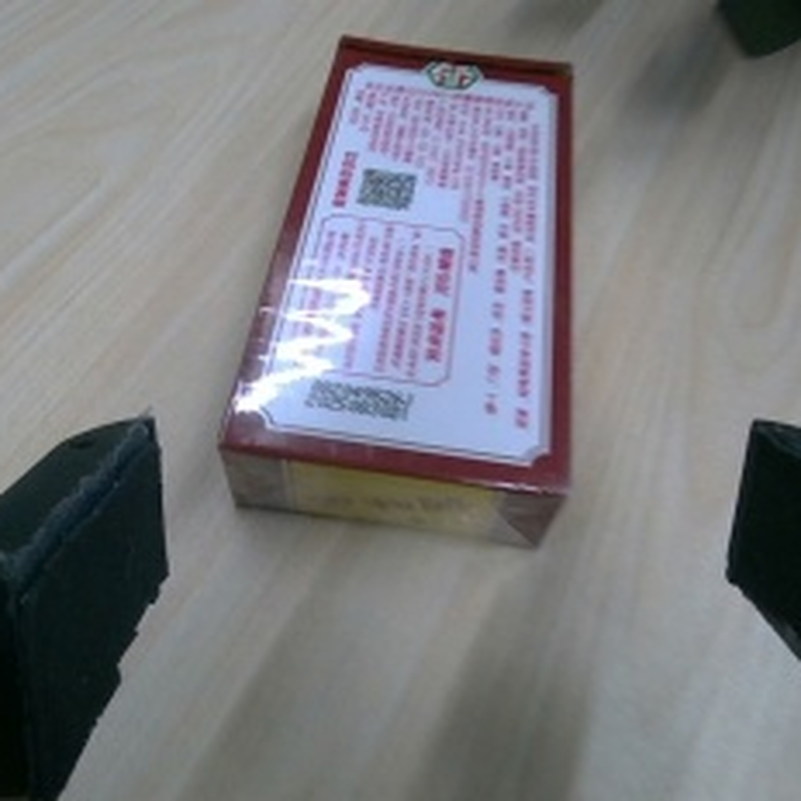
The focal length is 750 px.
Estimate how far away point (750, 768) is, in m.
0.124
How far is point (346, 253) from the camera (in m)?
0.148
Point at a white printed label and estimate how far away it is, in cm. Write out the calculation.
Position in the image: (405, 357)
Opposite edges: (297, 242), (550, 278)
Size in the image = √((550 - 297)² + (278 - 242)²) = 256 px
Real size ≈ 5.0 cm
Depth = focal length · real size / size in the image = 750 · 5.0 / 256 = 14.6 cm
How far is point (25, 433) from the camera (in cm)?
15.1
